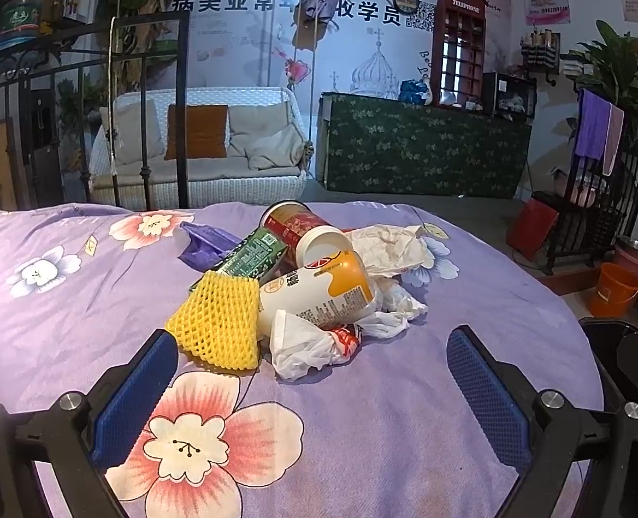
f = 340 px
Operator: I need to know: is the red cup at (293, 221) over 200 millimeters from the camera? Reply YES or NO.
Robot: YES
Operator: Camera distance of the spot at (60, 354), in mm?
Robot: 257
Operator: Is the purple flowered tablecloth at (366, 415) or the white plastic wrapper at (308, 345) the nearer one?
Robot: purple flowered tablecloth
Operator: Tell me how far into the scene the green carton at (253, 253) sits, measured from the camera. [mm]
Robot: 354
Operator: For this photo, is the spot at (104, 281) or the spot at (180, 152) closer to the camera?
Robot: spot at (104, 281)
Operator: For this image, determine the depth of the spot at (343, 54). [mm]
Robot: 2411
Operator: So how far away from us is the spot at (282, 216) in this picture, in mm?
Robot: 428
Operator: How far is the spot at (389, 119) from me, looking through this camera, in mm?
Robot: 2317
